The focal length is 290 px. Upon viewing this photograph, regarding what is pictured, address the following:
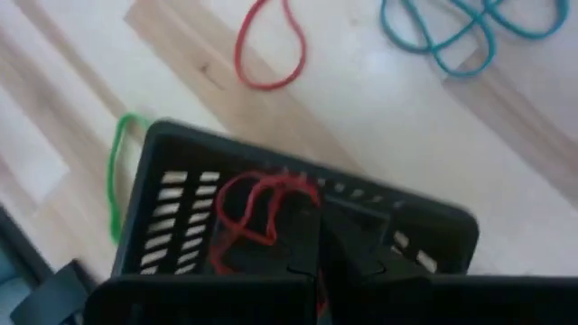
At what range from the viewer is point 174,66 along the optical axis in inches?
6.36

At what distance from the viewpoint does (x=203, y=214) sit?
0.473 feet

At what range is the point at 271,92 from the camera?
152 millimetres

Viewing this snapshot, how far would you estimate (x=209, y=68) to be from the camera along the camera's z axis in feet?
0.518

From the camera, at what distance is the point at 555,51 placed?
12.8 cm

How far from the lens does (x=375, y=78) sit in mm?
142

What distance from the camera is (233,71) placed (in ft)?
0.510

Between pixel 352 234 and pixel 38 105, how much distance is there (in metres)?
0.206

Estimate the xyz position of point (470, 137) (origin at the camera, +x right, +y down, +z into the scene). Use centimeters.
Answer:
(8.3, -1.3, 13.5)

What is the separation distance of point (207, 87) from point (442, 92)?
0.388 ft

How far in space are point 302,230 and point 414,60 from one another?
0.343 ft

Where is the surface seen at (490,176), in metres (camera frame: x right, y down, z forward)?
(0.092, 0.005, 0.134)

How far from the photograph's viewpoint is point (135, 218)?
0.108 m

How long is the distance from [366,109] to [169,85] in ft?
0.352

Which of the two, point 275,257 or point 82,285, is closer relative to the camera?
point 275,257

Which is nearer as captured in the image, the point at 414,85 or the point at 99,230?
the point at 414,85

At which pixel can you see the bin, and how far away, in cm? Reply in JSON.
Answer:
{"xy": [181, 195], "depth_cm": 12.6}

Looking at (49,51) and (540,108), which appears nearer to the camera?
(540,108)
